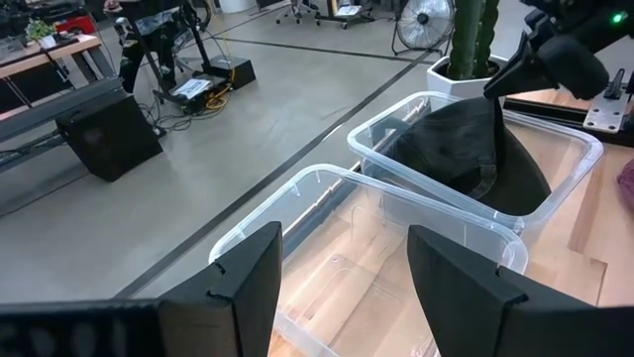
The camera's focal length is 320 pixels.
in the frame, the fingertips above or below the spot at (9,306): above
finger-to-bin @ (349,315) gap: 329mm
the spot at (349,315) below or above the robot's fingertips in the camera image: below
